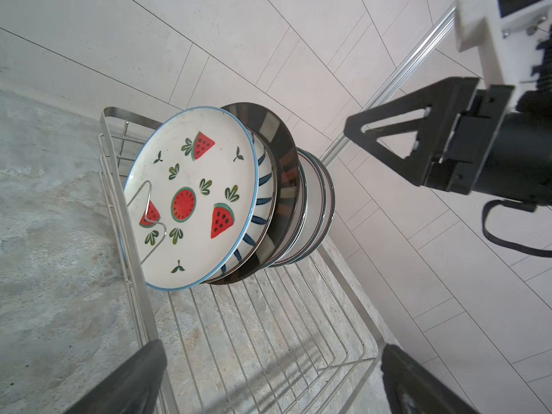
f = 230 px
Work out whether pixel (10, 45) or pixel (77, 255) is the more distant one.
pixel (10, 45)
Which of these two is further from the camera: pixel (84, 171), pixel (206, 111)?
pixel (84, 171)
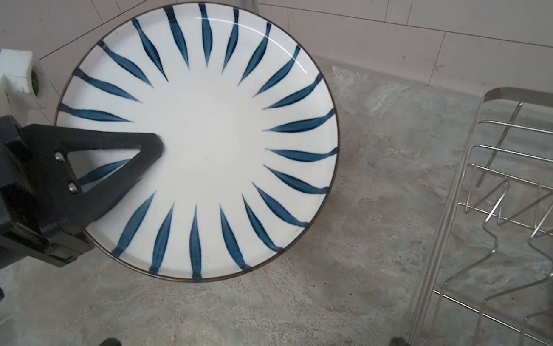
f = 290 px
Work out whether pixel (166, 92) or pixel (14, 150) is the more distant one.
pixel (166, 92)
Which of these two is further from the camera: pixel (3, 333), pixel (163, 29)?
pixel (3, 333)
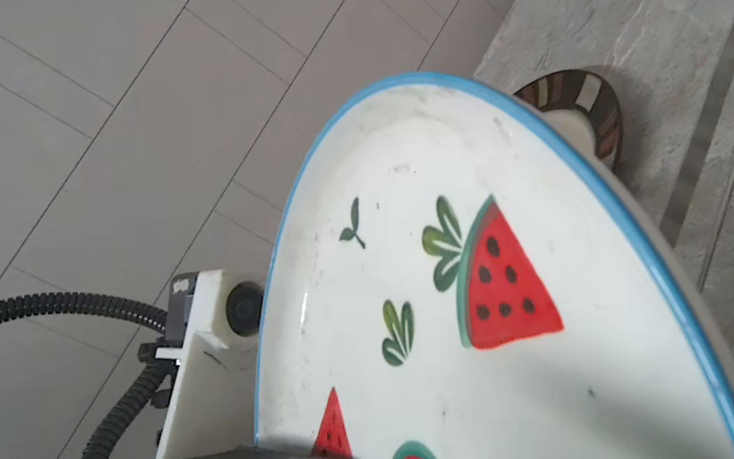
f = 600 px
Work out whether pixel (234, 154) or pixel (234, 372) is the more distant one.
pixel (234, 154)
Which of these two is further from the camera: pixel (625, 457), pixel (161, 64)?
pixel (161, 64)
